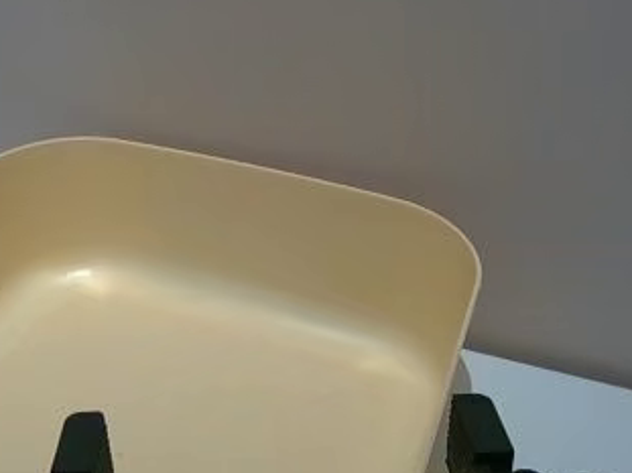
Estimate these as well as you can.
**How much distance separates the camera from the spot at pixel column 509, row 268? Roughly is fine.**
About 386 millimeters

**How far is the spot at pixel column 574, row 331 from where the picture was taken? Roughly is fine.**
About 393 millimeters

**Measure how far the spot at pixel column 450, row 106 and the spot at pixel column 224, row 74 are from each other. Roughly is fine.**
About 105 millimeters

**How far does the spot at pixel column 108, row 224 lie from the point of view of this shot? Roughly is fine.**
About 419 millimeters

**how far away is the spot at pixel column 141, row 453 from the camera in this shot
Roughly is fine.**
About 342 millimeters

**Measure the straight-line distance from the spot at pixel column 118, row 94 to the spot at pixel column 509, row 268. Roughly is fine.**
About 210 millimeters

